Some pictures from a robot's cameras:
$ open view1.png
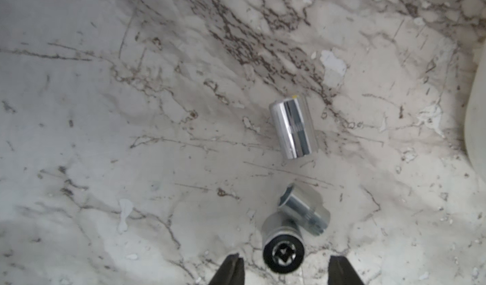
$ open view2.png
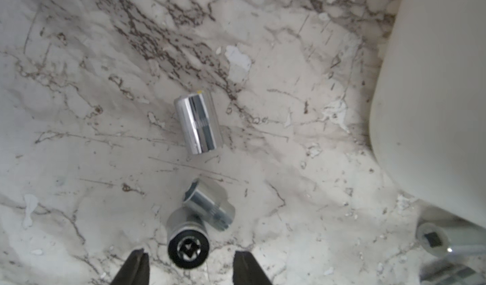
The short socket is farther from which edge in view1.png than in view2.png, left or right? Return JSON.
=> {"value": "left"}
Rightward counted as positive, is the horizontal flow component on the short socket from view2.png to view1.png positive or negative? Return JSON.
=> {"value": "positive"}
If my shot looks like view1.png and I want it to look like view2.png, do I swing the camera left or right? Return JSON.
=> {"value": "right"}
